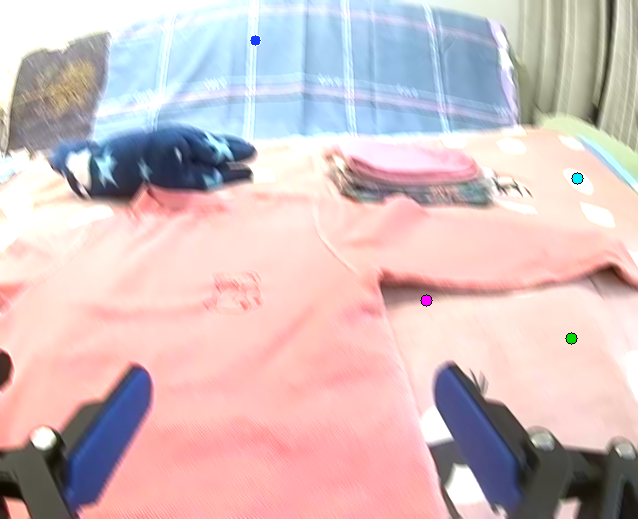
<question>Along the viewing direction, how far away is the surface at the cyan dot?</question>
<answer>approx. 0.566 m</answer>
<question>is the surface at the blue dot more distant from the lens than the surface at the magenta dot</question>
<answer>yes</answer>
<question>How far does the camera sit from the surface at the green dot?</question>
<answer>approx. 0.228 m</answer>
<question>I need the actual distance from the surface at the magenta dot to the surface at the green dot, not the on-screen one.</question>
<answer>approx. 0.138 m</answer>
